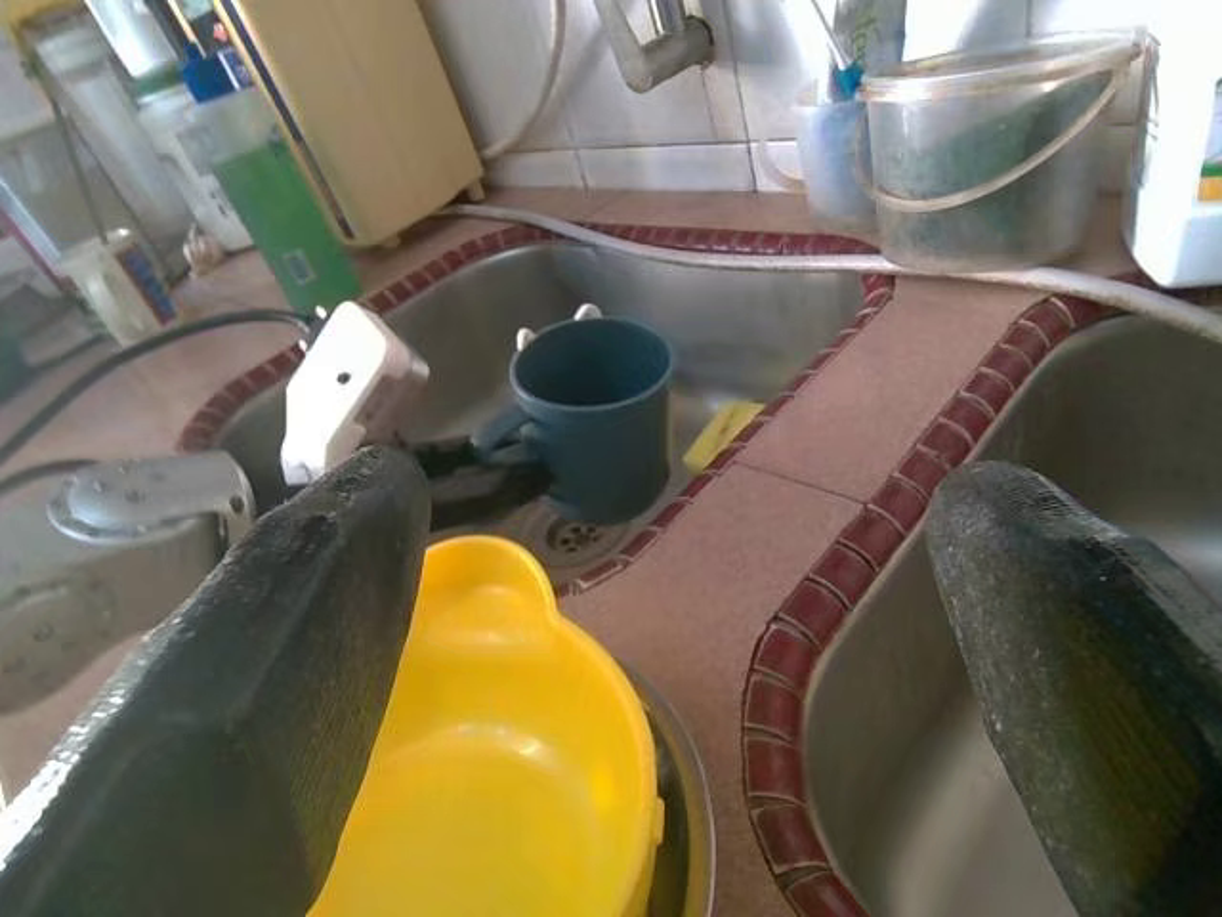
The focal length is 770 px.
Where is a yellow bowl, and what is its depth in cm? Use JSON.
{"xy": [506, 801], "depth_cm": 19.3}
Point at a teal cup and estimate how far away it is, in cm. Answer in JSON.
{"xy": [587, 415], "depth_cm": 36.2}
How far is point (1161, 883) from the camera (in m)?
0.061
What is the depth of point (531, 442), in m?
0.379
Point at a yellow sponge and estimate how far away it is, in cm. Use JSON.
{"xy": [722, 421], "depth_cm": 57.7}
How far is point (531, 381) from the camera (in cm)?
39.9
